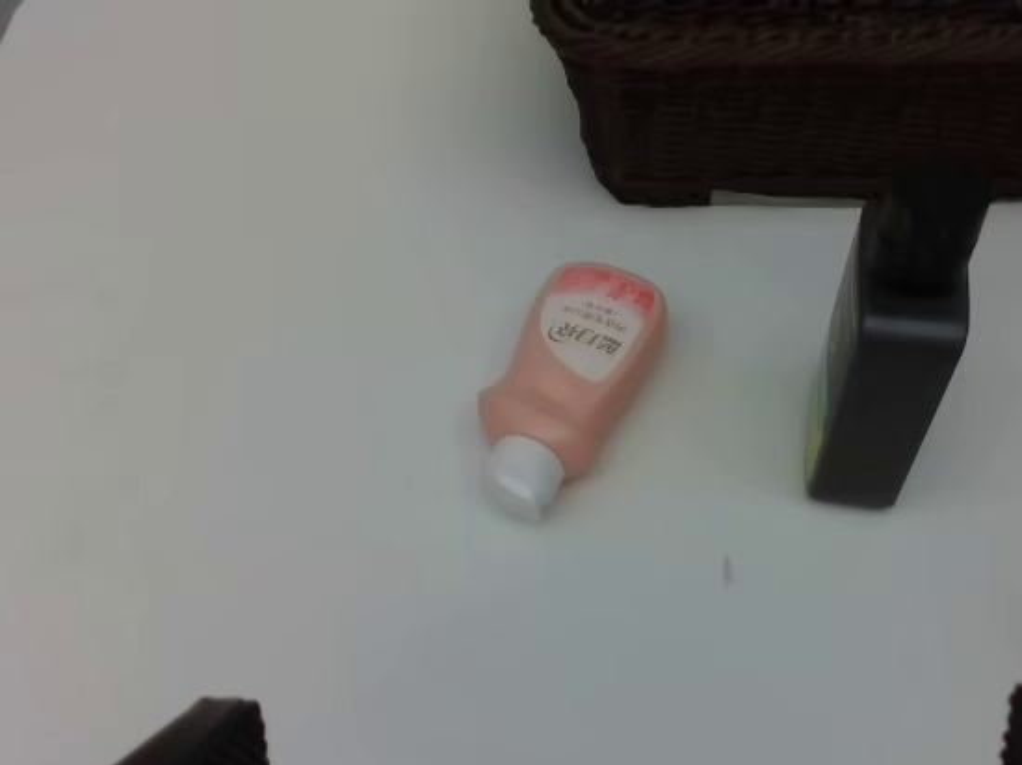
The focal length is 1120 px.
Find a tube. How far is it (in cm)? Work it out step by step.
Position in the image: (573, 381)
Edges: (511, 359), (621, 421)
Apparent size = sqrt((621 - 511)^2 + (421 - 359)^2) = 126 px
True size: about 4.9 cm
Depth = focal length * true size / apparent size = 1120 * 4.9 / 126 = 43.6 cm
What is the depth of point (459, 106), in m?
0.563
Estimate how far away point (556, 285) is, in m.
0.459
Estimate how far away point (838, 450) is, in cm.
40.0
